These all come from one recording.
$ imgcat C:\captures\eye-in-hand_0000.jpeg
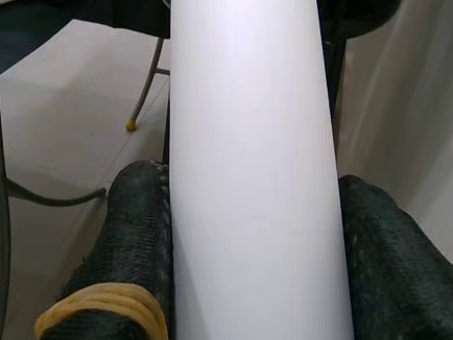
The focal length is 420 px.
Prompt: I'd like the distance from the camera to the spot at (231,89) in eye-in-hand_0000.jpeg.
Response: ~0.082 m.

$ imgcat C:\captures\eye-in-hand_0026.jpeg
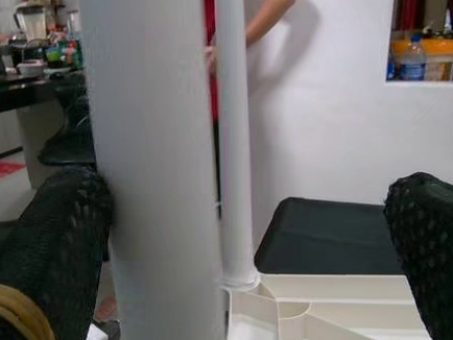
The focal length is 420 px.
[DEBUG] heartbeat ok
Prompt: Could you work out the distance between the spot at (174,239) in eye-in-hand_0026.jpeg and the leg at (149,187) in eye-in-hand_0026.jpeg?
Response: ~0.014 m.

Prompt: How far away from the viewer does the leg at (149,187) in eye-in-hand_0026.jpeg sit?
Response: ~0.095 m.

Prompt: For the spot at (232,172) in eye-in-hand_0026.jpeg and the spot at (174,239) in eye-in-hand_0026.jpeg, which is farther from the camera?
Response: The spot at (232,172) in eye-in-hand_0026.jpeg.

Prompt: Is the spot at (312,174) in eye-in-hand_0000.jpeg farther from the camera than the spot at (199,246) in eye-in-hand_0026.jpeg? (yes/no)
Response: No.

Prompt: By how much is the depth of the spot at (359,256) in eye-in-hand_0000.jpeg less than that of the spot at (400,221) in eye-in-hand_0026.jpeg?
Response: 0.022 m.

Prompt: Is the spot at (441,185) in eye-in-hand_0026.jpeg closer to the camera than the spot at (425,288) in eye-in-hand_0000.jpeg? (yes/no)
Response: No.

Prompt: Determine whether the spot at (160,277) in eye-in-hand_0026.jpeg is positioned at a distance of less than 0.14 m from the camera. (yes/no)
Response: Yes.

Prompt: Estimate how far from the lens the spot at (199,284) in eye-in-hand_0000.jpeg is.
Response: ~0.072 m.

